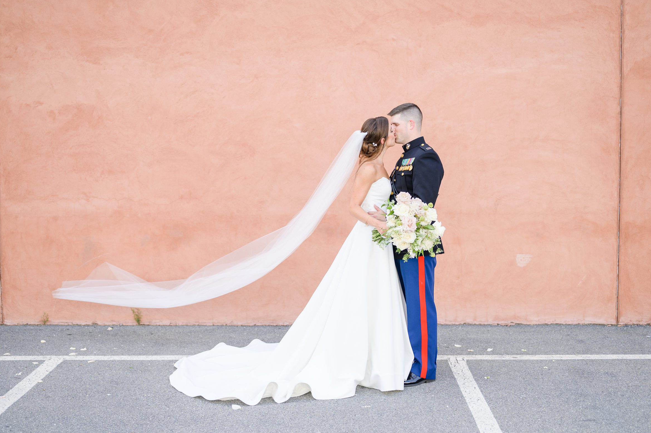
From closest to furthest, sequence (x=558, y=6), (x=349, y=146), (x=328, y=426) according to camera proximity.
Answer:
(x=328, y=426) → (x=349, y=146) → (x=558, y=6)

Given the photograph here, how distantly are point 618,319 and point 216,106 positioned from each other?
4803 millimetres

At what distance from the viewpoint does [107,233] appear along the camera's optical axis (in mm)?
5059

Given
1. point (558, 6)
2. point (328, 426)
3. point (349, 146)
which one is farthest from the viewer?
point (558, 6)

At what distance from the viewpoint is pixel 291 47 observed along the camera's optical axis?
4.91 m

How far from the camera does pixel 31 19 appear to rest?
194 inches

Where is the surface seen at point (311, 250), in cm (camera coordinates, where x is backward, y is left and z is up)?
(-505, 15, -36)

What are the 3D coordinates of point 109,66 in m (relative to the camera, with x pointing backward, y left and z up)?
(-4.96, 2.27, 1.58)

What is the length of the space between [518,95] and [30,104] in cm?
512

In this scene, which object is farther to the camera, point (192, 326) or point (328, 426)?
point (192, 326)

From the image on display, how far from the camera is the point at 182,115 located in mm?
4971

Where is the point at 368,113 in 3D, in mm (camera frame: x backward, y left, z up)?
(-4940, -454, 1079)

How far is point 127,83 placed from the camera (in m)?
4.96

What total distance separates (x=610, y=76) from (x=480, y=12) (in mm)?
1493

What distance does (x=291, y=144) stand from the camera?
4.96 metres

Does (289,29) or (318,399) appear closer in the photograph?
(318,399)

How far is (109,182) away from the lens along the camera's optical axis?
5.03 m

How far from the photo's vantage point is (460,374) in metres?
3.76

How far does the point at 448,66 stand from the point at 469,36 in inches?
14.3

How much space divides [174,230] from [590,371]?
13.4 feet

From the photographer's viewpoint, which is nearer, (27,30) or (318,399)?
(318,399)

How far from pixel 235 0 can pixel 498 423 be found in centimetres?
450

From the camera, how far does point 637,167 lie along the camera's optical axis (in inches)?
193
